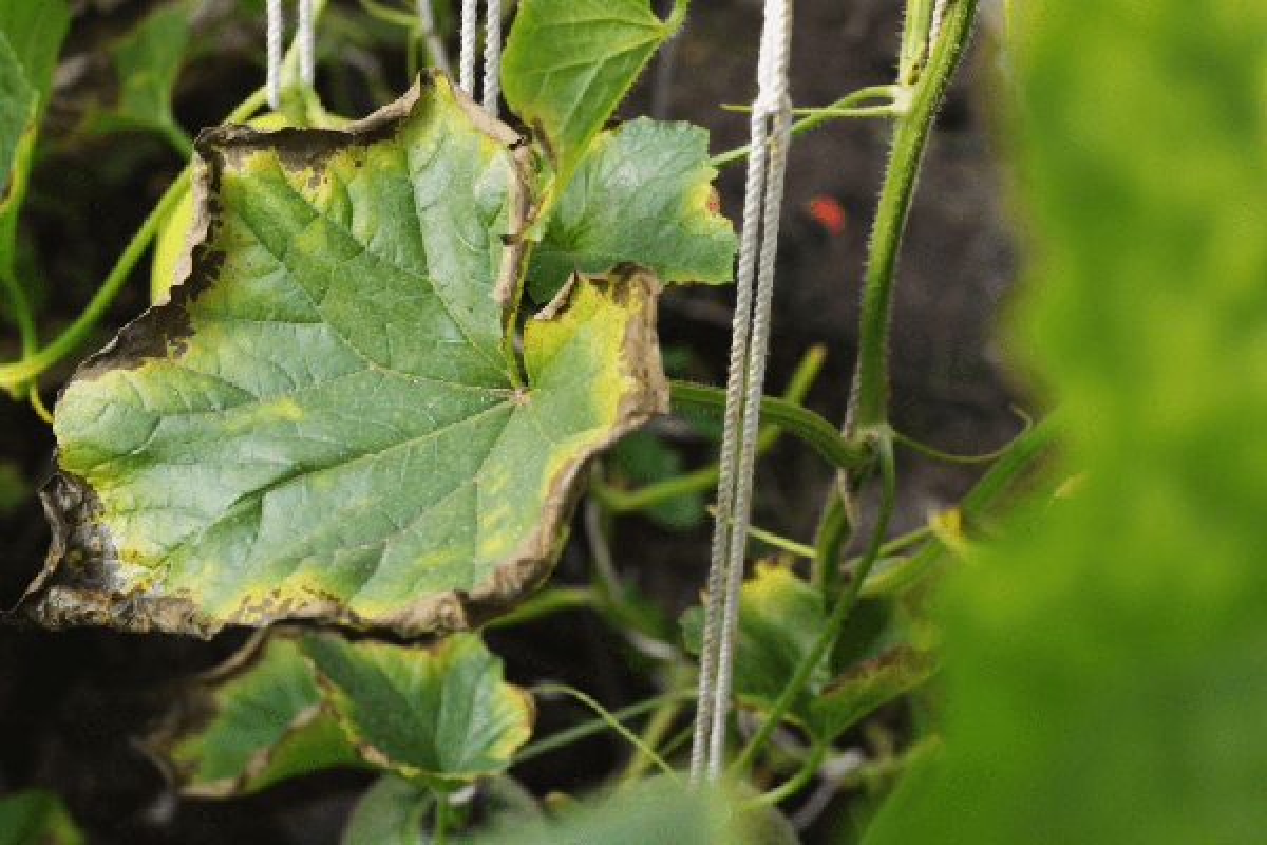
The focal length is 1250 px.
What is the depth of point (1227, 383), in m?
0.14
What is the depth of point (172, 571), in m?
0.31
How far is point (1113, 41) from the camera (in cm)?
14.0
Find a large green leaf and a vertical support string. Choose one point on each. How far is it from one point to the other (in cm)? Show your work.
Large green leaf: pixel (338, 396), depth ≈ 33.0 cm
Vertical support string: pixel (729, 446), depth ≈ 32.4 cm
Difference across the image ≈ 10.3 cm
Depth difference = 33.0 - 32.4 = 0.6 cm
Total distance = √(difference across the image² + depth difference²) = √(10.3² + 0.6²) = 10.3 cm
